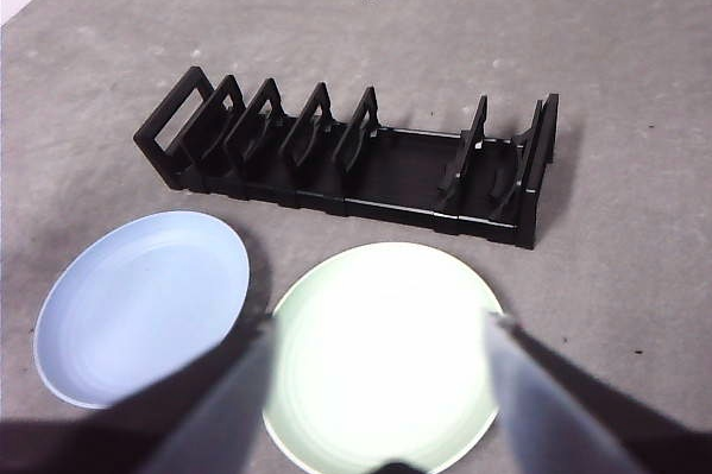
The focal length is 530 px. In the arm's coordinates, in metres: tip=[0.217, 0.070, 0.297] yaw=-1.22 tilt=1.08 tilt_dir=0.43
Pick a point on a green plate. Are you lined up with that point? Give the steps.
Green plate: pixel (380, 361)
Where the gripper would land if it went straight down: below the picture
Offset right in the picture ~ -0.049 m
Offset up in the picture ~ 0.126 m
Picture right, in the arm's axes = (cos(yaw), sin(yaw)) = (cos(-1.22), sin(-1.22)) = (0.344, -0.939)
Picture up, in the arm's axes = (-sin(yaw), cos(yaw)) = (0.939, 0.344)
Move = offset right * picture right + offset up * picture up = -0.049 * (0.344, -0.939) + 0.126 * (0.939, 0.344) = (0.101, 0.089) m
New position = tip + move = (0.217, 0.070) + (0.101, 0.089) = (0.318, 0.159) m
Distance to move = sqrt(0.101**2 + 0.089**2) = 0.135 m
Lined up (within 0.02 m)? 0.135 >= 0.02, so no
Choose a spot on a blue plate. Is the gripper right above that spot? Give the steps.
Blue plate: pixel (143, 304)
Where the gripper would land if it went straight down: below the picture
Offset right in the picture ~ -0.277 m
Offset up in the picture ~ 0.200 m
Picture right, in the arm's axes = (cos(yaw), sin(yaw)) = (cos(-1.22), sin(-1.22)) = (0.344, -0.939)
Picture up, in the arm's axes = (-sin(yaw), cos(yaw)) = (0.939, 0.344)
Move = offset right * picture right + offset up * picture up = -0.277 * (0.344, -0.939) + 0.200 * (0.939, 0.344) = (0.093, 0.329) m
New position = tip + move = (0.217, 0.070) + (0.093, 0.329) = (0.310, 0.399) m
Distance to move = sqrt(0.093**2 + 0.329**2) = 0.342 m
Lined up (within 0.02 m)? 0.342 >= 0.02, so no
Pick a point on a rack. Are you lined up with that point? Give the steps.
Rack: pixel (356, 158)
Where the gripper would land if it went straight down: below the picture
Offset right in the picture ~ -0.073 m
Offset up in the picture ~ 0.334 m
Picture right, in the arm's axes = (cos(yaw), sin(yaw)) = (cos(-1.22), sin(-1.22)) = (0.344, -0.939)
Picture up, in the arm's axes = (-sin(yaw), cos(yaw)) = (0.939, 0.344)
Move = offset right * picture right + offset up * picture up = -0.073 * (0.344, -0.939) + 0.334 * (0.939, 0.344) = (0.289, 0.183) m
New position = tip + move = (0.217, 0.070) + (0.289, 0.183) = (0.506, 0.253) m
Distance to move = sqrt(0.289**2 + 0.183**2) = 0.342 m
Lined up (within 0.02 m)? 0.342 >= 0.02, so no
